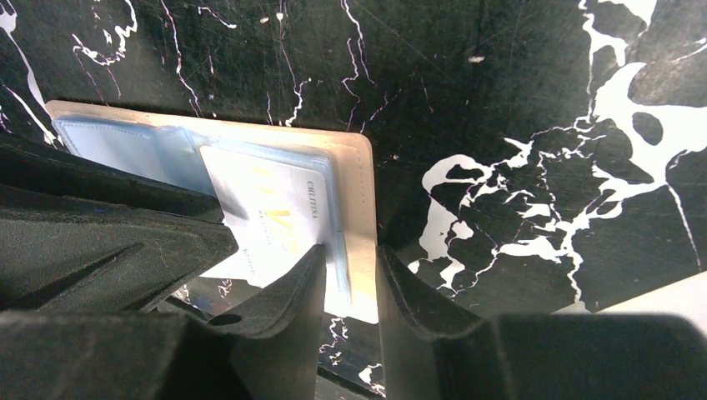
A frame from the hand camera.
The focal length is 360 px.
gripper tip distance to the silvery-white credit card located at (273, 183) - 4 cm.
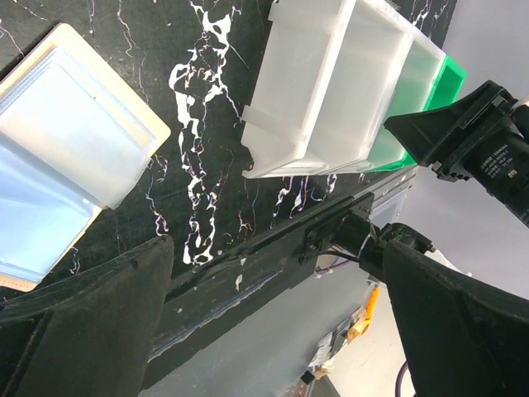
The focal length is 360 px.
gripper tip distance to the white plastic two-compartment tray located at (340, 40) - 20 cm.
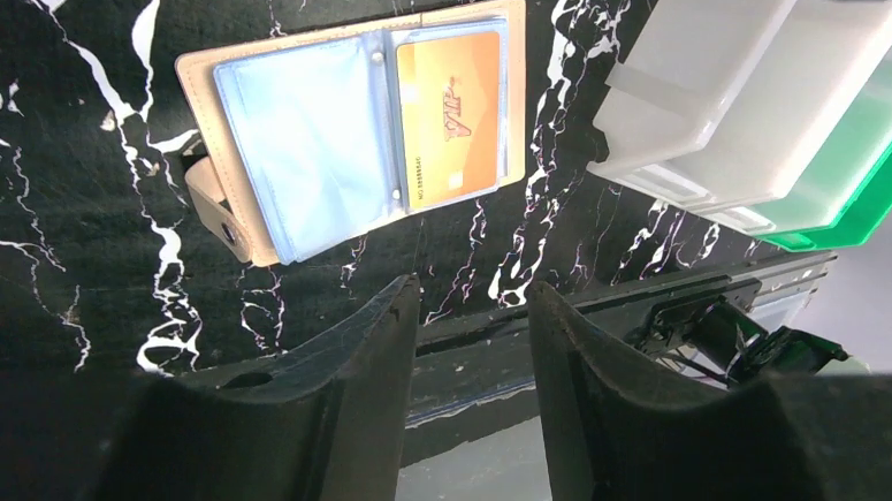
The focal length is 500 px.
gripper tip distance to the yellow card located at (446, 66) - 13 cm.
